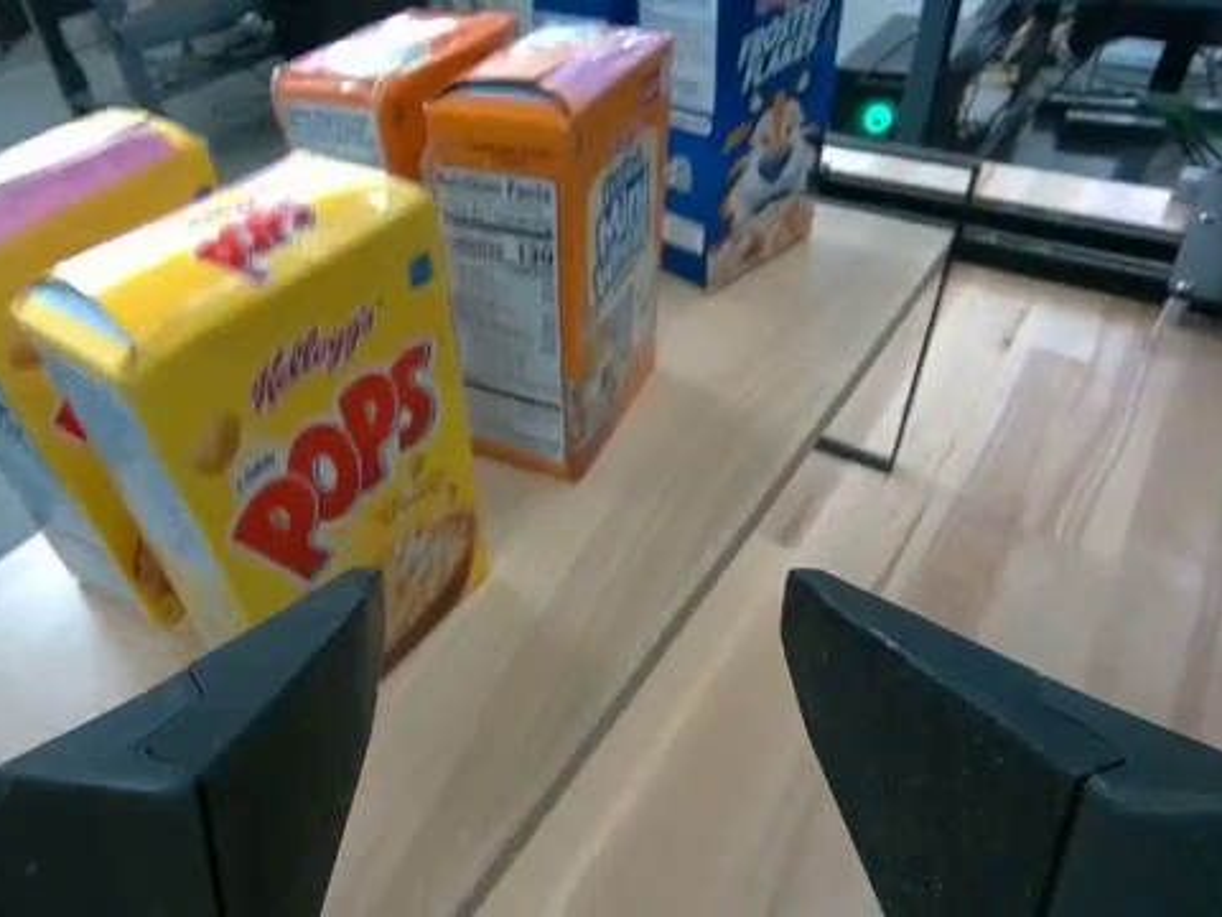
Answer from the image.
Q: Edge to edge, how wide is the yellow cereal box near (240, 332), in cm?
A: 7.6 centimeters
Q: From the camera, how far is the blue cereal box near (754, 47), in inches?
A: 11.6 inches
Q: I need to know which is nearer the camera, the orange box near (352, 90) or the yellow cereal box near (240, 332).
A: The yellow cereal box
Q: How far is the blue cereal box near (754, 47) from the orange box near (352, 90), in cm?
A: 15.7 centimeters
